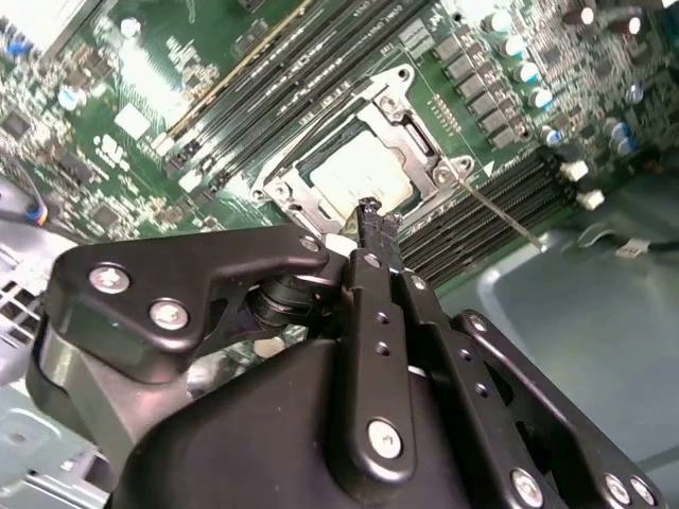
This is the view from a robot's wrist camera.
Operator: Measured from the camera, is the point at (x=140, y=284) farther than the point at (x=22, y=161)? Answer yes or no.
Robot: No.
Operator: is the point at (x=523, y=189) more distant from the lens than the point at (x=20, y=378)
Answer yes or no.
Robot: Yes.
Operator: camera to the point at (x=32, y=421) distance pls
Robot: 19.0 centimetres.
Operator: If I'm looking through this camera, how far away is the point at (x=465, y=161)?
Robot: 21.8 centimetres.
